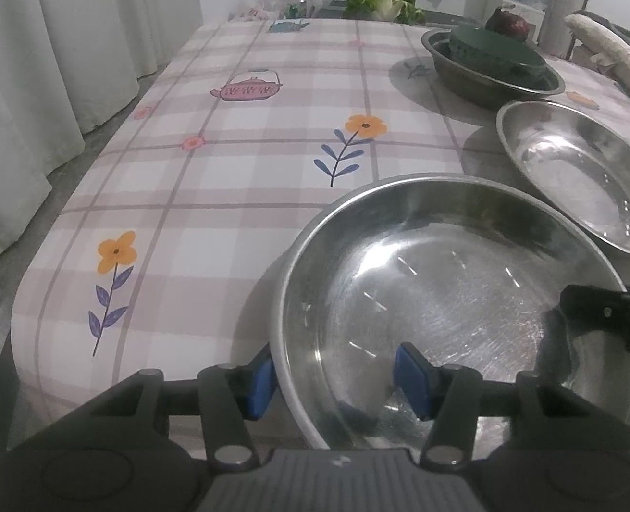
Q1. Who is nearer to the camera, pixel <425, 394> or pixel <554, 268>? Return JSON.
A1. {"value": "pixel <425, 394>"}

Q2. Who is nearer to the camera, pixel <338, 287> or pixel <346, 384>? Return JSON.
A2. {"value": "pixel <346, 384>"}

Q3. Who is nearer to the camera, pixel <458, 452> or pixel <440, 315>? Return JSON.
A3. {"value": "pixel <458, 452>"}

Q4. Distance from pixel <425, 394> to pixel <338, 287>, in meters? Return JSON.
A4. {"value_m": 0.089}

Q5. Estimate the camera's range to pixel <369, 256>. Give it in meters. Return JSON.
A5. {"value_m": 0.190}

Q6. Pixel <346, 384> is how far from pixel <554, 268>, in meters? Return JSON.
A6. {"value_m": 0.140}

